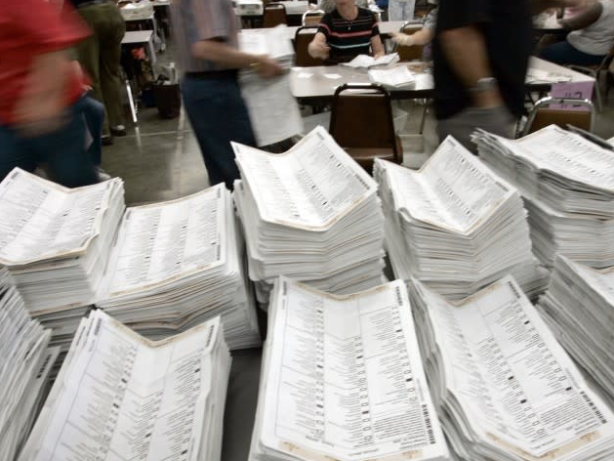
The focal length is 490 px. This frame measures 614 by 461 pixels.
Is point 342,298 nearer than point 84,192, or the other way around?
point 342,298

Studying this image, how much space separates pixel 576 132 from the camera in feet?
4.08

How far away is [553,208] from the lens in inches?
38.8

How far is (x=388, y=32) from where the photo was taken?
4835 millimetres

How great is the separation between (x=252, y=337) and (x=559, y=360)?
573mm

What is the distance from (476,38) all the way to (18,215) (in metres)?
1.24

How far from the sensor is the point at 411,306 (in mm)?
912

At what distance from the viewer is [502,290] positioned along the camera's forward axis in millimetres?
925

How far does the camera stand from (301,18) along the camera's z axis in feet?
22.3

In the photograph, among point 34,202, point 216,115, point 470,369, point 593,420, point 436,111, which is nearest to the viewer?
point 593,420

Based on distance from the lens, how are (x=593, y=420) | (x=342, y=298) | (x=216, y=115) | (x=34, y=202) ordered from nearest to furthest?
(x=593, y=420) < (x=342, y=298) < (x=34, y=202) < (x=216, y=115)

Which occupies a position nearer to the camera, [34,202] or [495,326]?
[495,326]

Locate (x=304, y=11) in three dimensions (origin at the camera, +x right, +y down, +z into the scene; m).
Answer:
(-0.03, -3.00, 6.73)

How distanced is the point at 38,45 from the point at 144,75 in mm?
5258

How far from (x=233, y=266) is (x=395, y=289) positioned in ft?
1.02

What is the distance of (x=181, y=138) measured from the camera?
4794 millimetres

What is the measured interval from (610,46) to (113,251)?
5.56 meters

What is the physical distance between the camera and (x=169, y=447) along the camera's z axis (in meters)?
0.71

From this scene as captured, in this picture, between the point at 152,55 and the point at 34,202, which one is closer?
the point at 34,202

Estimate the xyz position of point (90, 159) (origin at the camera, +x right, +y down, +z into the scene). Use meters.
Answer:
(-0.77, -0.25, 1.80)

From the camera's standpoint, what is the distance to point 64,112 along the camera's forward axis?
1626 mm

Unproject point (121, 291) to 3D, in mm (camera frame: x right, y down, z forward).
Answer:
(-351, 116, 947)

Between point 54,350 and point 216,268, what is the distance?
34 cm
